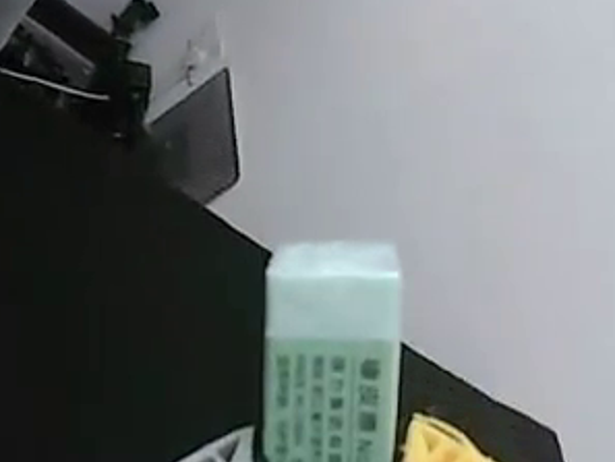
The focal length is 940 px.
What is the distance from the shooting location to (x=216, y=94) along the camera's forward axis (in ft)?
4.337

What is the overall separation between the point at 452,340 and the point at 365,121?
315 mm

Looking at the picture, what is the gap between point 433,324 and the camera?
928mm

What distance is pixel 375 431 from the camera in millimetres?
123

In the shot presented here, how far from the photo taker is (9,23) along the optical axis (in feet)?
2.601

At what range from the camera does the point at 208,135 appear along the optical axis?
1.297 m

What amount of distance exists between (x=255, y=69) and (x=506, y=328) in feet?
1.898

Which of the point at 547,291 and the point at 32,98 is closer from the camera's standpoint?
the point at 32,98

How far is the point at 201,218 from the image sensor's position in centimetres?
56.0

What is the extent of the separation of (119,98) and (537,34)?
2.231 ft

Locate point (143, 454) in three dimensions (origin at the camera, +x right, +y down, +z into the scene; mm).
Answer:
(-73, 100, 428)

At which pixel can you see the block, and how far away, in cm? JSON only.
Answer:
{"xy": [332, 454], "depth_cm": 12.3}

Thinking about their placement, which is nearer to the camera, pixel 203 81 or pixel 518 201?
pixel 518 201

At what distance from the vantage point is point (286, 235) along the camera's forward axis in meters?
1.111

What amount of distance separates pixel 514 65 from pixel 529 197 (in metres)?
0.163

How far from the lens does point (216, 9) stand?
1.409 metres

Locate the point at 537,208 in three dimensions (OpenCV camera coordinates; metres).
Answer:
(0.222, -0.022, 0.900)

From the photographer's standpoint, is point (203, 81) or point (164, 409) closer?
point (164, 409)
